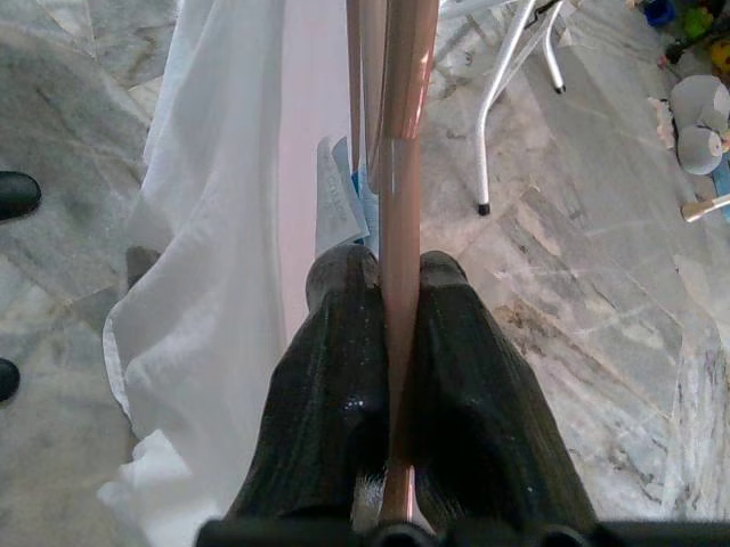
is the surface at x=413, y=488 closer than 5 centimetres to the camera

no

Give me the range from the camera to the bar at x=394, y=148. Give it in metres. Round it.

approx. 0.07 metres

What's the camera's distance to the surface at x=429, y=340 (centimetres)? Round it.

approx. 6 centimetres

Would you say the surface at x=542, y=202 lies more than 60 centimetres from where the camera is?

yes

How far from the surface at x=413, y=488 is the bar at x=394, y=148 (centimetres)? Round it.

approx. 5 centimetres

